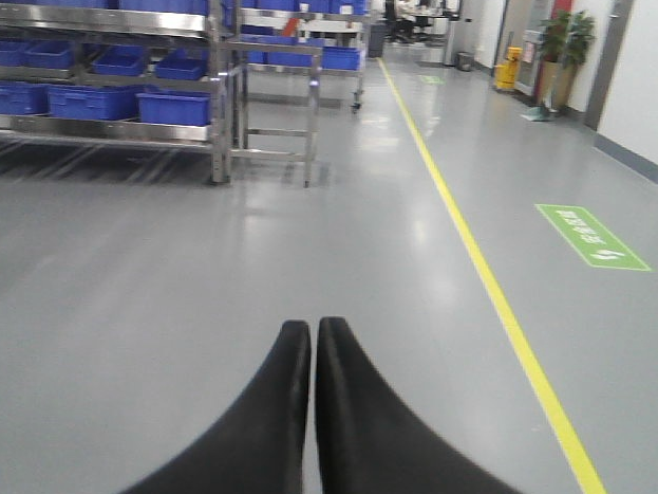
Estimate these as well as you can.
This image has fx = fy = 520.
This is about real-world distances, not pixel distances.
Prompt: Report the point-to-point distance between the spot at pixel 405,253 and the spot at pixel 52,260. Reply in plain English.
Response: Around 144 centimeters.

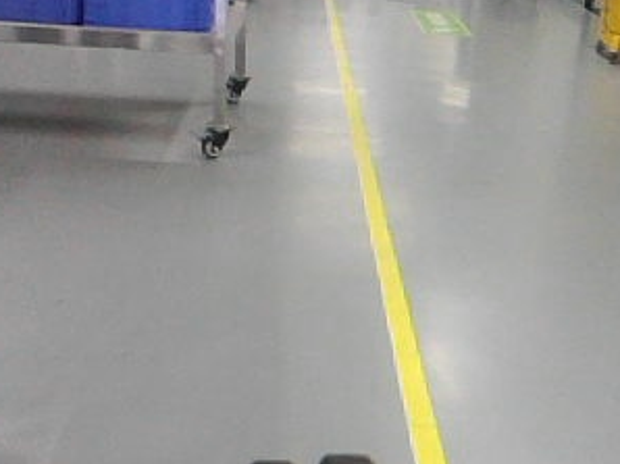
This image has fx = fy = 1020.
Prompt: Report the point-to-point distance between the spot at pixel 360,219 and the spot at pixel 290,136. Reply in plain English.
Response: Around 77 centimeters.

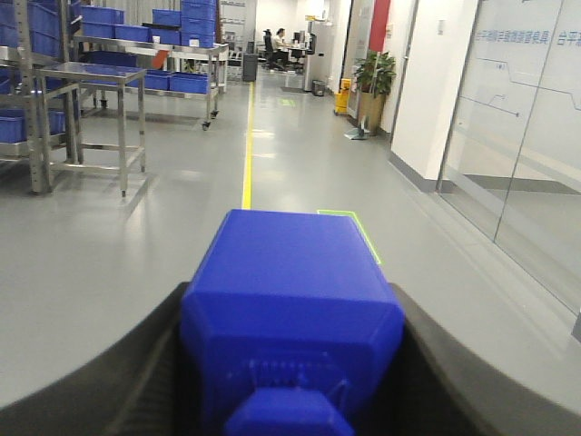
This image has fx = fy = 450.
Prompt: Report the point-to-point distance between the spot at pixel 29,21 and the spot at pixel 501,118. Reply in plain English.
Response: Around 291 centimeters.

